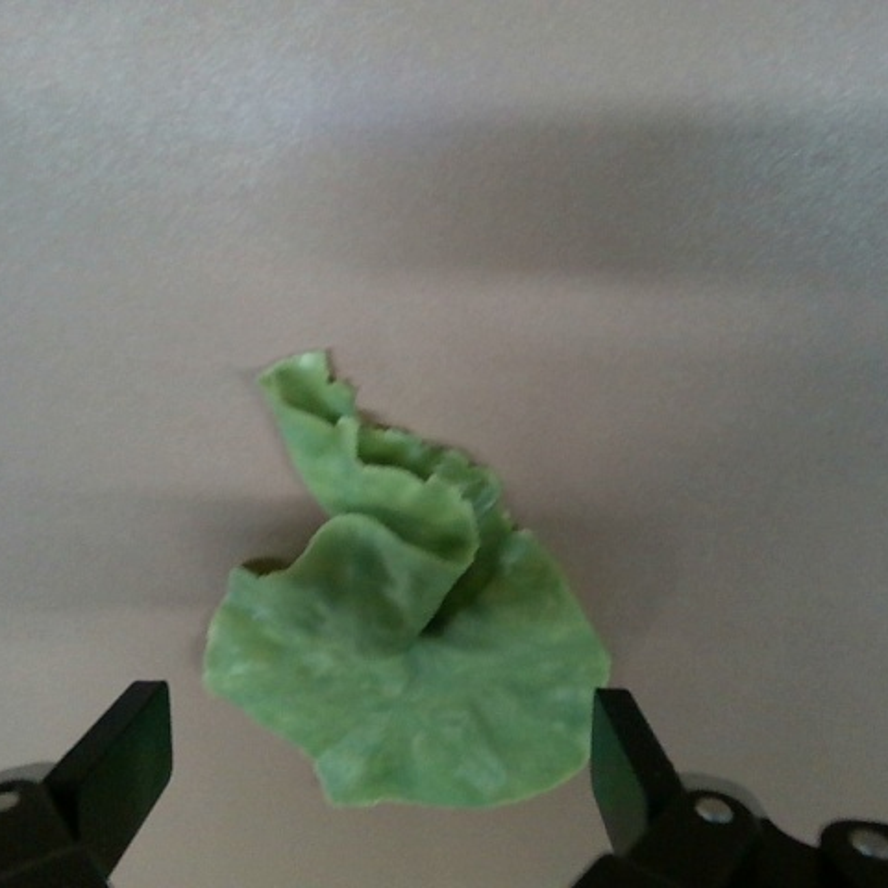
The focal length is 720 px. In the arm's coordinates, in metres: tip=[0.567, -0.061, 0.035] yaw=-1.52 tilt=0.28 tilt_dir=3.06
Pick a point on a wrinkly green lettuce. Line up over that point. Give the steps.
Wrinkly green lettuce: at (424, 652)
Going straight down, the gripper lands at: (392, 645)
Error right in the picture ≈ 0.009 m
Error up in the picture ≈ -0.004 m
Picture right, in the arm's axes = (cos(yaw), sin(yaw)) = (cos(-1.52), sin(-1.52)) = (0.051, -0.999)
Picture up, in the arm's axes = (-sin(yaw), cos(yaw)) = (0.999, 0.051)
Move = error right · picture right + error up · picture up = 0.009 · (0.051, -0.999) + (-0.004) · (0.999, 0.051) = (-0.004, -0.009) m
New position = tip + move = (0.567, -0.061) + (-0.004, -0.009) = (0.563, -0.070) m
Length of the move = √((-0.004)² + (-0.009)²) = 0.010 m
Lined up before the move (within 0.02 m)? 0.010 < 0.02, so yes
